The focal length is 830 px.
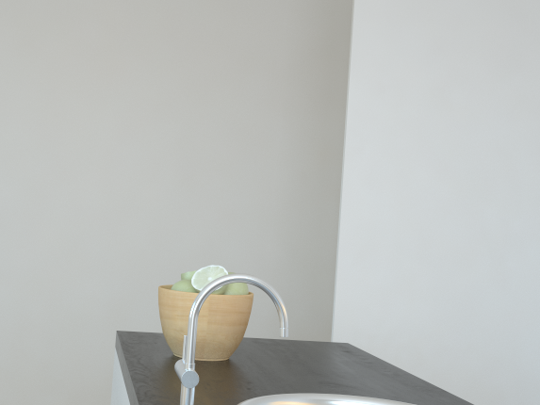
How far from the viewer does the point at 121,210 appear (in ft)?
14.0

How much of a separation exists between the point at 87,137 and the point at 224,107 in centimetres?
74

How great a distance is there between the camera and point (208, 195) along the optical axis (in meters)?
4.38

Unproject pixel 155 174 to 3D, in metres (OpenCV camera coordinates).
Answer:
(-0.59, -0.14, 4.32)

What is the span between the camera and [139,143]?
4.30 m

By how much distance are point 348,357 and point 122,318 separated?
2514 mm

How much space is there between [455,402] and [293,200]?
118 inches

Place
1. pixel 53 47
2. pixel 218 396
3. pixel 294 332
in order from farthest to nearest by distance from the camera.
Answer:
pixel 294 332 > pixel 53 47 > pixel 218 396

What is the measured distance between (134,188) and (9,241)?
684mm

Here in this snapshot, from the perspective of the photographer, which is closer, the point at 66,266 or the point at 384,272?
the point at 384,272

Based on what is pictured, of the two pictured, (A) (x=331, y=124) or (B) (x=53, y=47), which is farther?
(A) (x=331, y=124)

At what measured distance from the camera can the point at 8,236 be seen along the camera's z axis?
4145 millimetres

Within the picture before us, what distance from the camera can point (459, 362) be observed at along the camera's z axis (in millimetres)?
3214

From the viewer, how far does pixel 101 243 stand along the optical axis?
4.25 metres

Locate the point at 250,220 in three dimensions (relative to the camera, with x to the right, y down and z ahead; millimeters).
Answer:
(-106, 97, 4424)

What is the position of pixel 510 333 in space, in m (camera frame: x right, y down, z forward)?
(0.91, 0.50, 3.26)

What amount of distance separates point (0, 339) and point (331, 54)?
2290 millimetres

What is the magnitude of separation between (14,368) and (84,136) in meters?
1.23

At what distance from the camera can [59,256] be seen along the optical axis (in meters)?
4.20

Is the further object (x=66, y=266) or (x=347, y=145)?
(x=66, y=266)

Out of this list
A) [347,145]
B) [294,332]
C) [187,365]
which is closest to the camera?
[187,365]

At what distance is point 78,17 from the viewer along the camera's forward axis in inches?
167

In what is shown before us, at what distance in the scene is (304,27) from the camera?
177 inches
